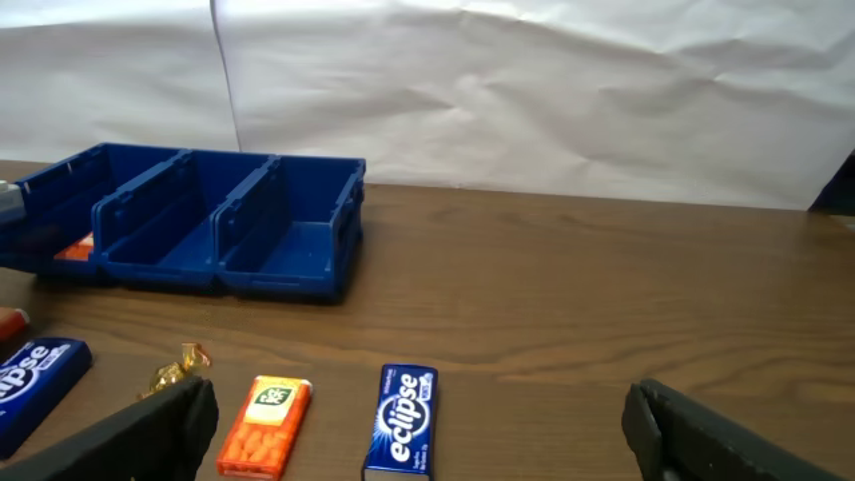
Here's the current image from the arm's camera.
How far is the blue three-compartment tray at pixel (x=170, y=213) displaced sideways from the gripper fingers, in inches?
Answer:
10.4 inches left
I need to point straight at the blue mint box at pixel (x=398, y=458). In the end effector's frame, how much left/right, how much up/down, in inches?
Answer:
0.6 inches left, 5.7 inches down
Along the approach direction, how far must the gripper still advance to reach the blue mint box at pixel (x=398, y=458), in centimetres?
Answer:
8.3 centimetres
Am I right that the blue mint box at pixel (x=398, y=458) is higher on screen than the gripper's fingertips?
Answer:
no
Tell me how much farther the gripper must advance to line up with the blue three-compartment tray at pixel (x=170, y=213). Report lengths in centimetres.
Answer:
32.4 centimetres
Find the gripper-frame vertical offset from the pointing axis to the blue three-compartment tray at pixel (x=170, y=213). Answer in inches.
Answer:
4.2 inches down
